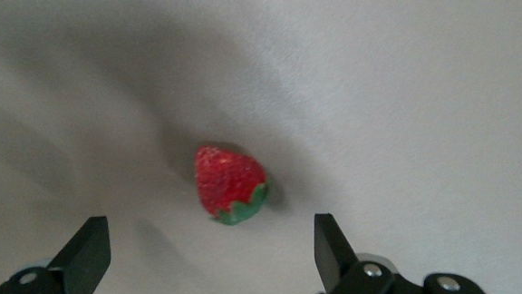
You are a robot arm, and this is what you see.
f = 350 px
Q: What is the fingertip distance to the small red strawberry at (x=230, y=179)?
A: Something like 3.3 centimetres.
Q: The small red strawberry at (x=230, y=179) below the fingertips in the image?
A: No.
